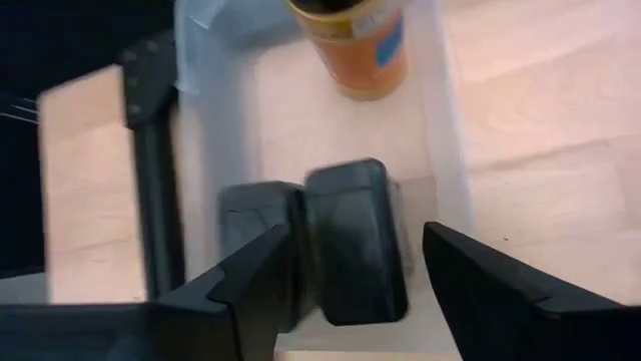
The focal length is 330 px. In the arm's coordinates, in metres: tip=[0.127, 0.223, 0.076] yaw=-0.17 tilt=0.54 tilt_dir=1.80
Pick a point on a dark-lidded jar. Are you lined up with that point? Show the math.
Dark-lidded jar: pixel (356, 238)
Going straight down, the gripper lands at: (353, 240)
Gap right in the image: about 0.002 m
Gap up in the image: about 0.001 m
Image right, in the arm's axes = (cos(yaw), sin(yaw)) = (cos(-0.17), sin(-0.17)) = (0.986, -0.169)
Image up, in the arm's axes = (-sin(yaw), cos(yaw)) = (0.169, 0.986)
Move = gap right * image right + gap up * image up = 0.002 * (0.986, -0.169) + 0.001 * (0.169, 0.986) = (0.002, 0.001) m
Goal = tip + move = (0.127, 0.223) + (0.002, 0.001) = (0.129, 0.224) m
Distance to move = sqrt(0.002^2 + 0.001^2) = 0.002 m
Lined up (within 0.02 m)? 0.002 < 0.02, so yes
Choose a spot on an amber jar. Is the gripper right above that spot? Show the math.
Amber jar: pixel (359, 45)
Going straight down, the gripper lands at: (353, 240)
Gap right in the image: about 0.002 m
Gap up in the image: about 0.081 m
Image right, in the arm's axes = (cos(yaw), sin(yaw)) = (cos(-0.17), sin(-0.17)) = (0.986, -0.169)
Image up, in the arm's axes = (-sin(yaw), cos(yaw)) = (0.169, 0.986)
Move = gap right * image right + gap up * image up = 0.002 * (0.986, -0.169) + 0.081 * (0.169, 0.986) = (0.016, 0.080) m
Goal = tip + move = (0.127, 0.223) + (0.016, 0.080) = (0.143, 0.303) m
Distance to move = sqrt(0.016^2 + 0.080^2) = 0.082 m
Lined up (within 0.02 m)? 0.082 >= 0.02, so no
